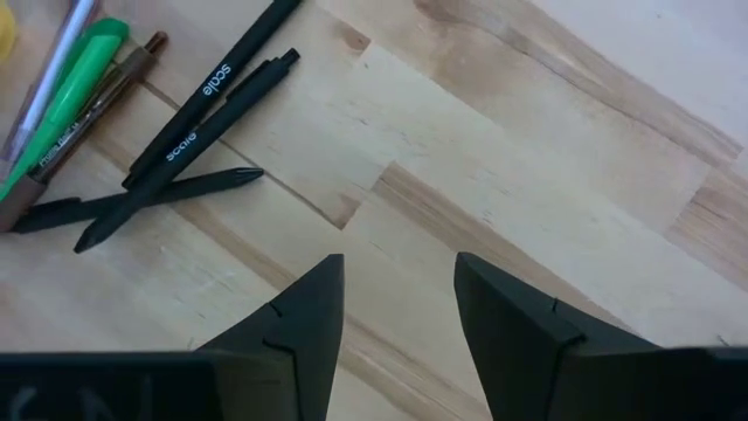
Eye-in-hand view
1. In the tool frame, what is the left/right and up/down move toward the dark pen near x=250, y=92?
Left by 72mm; up by 44mm.
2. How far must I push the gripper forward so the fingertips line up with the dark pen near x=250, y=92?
Around 102mm.
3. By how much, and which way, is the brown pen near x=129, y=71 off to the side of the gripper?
Left by 138mm.
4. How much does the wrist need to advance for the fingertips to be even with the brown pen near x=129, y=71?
Around 114mm.
